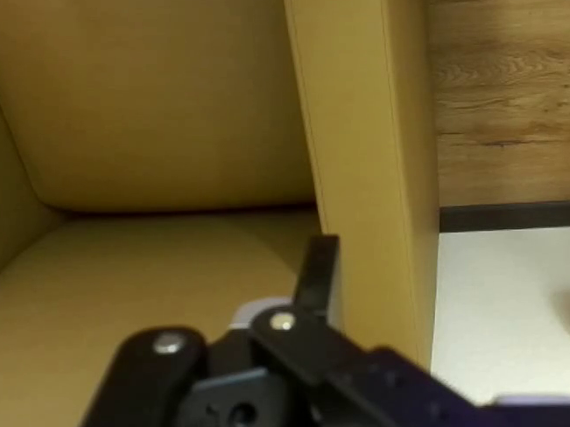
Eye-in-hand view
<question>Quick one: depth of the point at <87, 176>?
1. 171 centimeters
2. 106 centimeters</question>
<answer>2</answer>
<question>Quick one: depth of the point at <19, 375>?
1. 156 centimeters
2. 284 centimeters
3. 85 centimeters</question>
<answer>3</answer>
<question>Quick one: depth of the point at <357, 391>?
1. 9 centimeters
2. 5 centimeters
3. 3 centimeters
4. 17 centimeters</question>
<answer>1</answer>
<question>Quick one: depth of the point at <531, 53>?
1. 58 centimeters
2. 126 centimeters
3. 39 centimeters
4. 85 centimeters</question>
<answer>2</answer>
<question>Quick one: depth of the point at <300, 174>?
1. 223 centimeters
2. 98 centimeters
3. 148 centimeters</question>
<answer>2</answer>
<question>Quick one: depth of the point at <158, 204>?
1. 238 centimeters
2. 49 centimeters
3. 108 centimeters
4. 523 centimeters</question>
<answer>3</answer>
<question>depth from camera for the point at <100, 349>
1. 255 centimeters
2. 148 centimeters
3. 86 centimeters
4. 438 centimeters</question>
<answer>3</answer>
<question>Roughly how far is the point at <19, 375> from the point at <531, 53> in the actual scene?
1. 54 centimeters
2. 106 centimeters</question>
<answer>2</answer>
